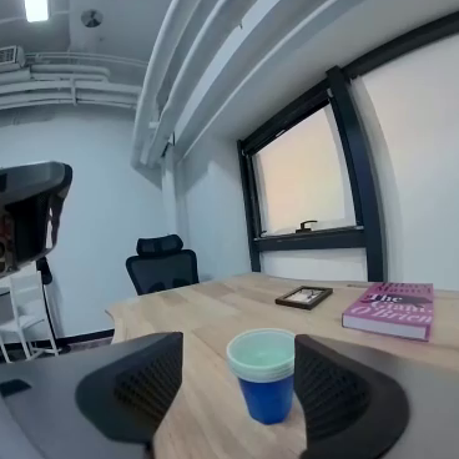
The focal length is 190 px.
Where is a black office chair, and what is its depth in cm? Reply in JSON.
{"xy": [164, 265], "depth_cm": 132.6}
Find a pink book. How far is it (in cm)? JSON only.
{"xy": [389, 304], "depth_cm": 30.4}
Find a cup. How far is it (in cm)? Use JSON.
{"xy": [265, 377], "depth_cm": 13.6}
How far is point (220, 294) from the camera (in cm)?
71.1
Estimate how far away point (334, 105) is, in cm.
77.9
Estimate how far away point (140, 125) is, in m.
1.331
